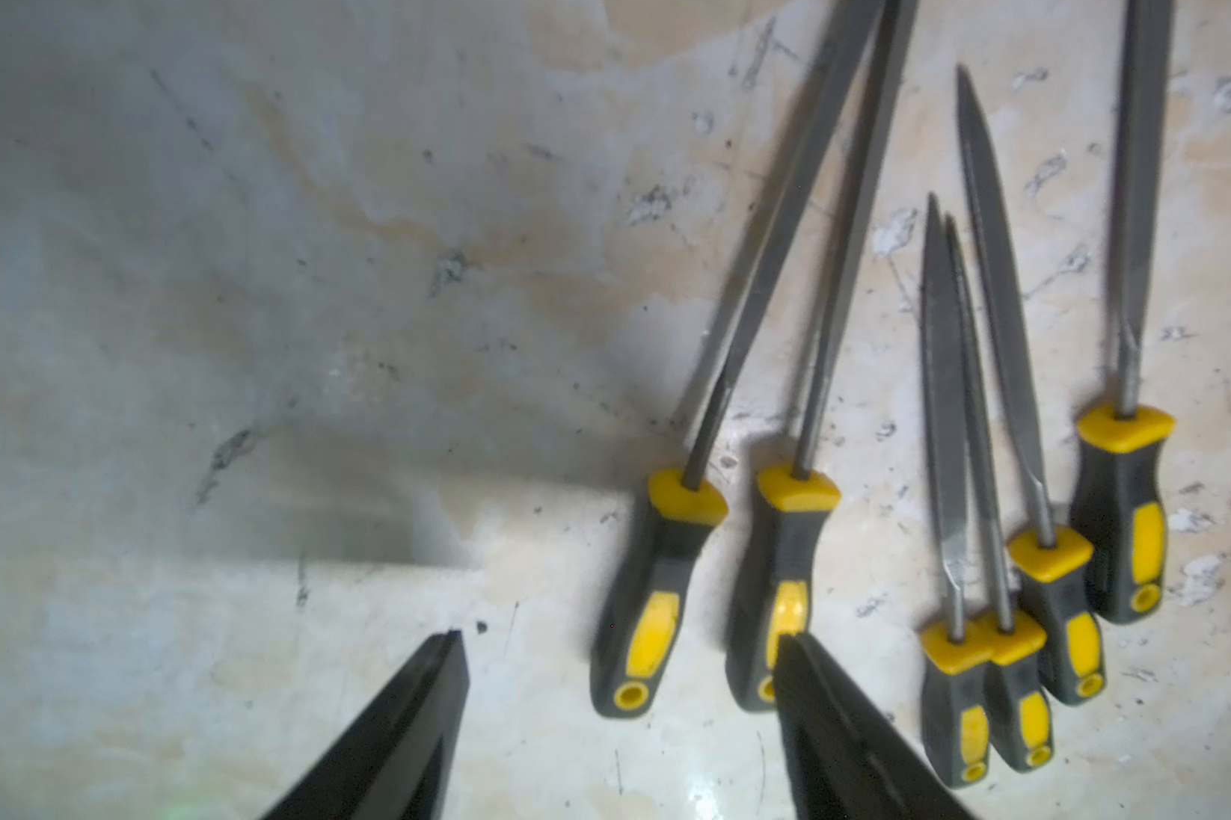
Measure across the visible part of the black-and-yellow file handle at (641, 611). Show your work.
Real size: about 5.5 cm
Edge pixels: (601, 714), (690, 491)
Size in the image = sqrt((690 - 601)^2 + (714 - 491)^2) = 240 px
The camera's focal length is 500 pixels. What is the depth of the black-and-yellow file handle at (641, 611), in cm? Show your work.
Depth = focal length * real size / size in the image = 500 * 5.5 / 240 = 11.5 cm
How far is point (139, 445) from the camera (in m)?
0.092
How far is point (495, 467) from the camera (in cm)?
10.5
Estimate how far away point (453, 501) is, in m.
0.107
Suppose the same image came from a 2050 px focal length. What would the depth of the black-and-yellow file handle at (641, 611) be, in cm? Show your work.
Depth = focal length * real size / size in the image = 2050 * 5.5 / 240 = 47.0 cm
